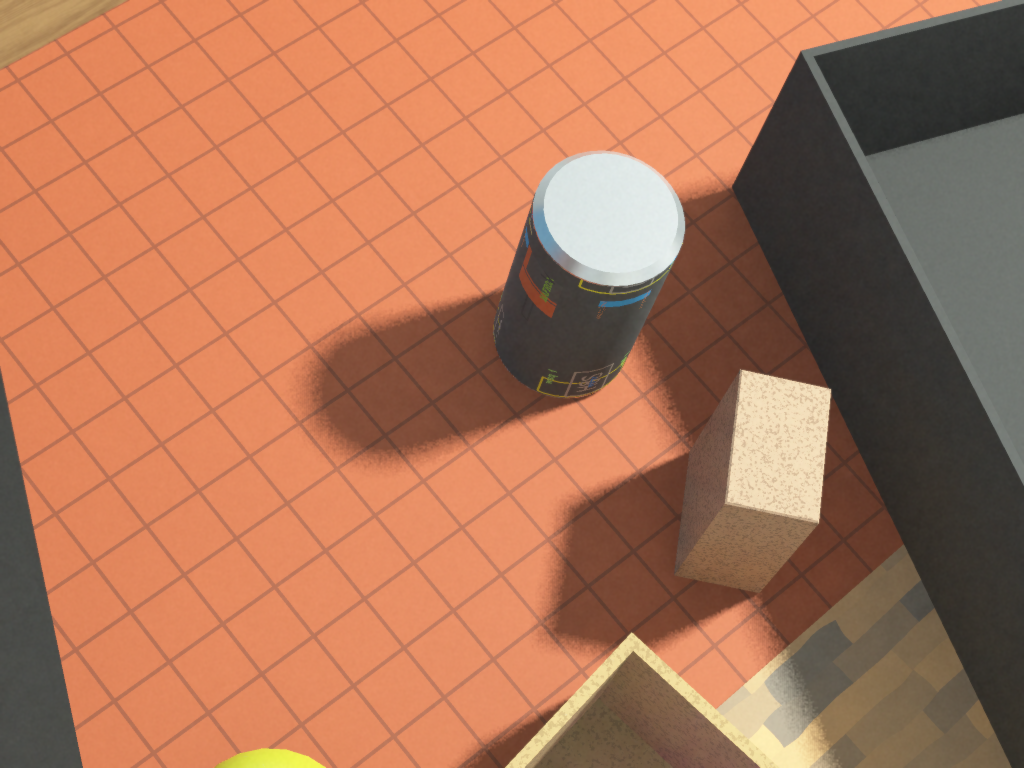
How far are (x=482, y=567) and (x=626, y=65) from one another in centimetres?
28.9

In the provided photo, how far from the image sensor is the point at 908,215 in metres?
0.961

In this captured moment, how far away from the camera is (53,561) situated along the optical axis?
32.25 inches

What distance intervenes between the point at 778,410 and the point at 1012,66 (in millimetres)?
258

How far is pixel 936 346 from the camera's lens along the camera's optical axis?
807 mm

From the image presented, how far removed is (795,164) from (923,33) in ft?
0.273

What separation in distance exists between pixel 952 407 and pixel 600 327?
0.155 meters

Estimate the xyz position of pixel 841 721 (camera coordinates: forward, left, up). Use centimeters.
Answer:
(84.3, -14.8, -15.1)

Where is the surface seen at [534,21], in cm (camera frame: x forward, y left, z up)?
(98.1, -1.2, 18.9)

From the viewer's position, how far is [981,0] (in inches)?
40.69

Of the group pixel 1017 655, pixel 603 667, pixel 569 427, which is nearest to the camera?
pixel 603 667

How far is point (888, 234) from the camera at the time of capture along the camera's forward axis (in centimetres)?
81.9

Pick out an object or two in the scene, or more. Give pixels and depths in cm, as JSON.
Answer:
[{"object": "can", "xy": [586, 272], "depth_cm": 78.3}]

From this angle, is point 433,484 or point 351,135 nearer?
point 433,484

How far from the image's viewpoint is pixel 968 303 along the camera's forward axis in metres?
0.944

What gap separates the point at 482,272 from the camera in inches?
35.94

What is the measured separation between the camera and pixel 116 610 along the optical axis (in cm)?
81.4

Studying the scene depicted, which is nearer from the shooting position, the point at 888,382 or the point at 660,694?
the point at 660,694
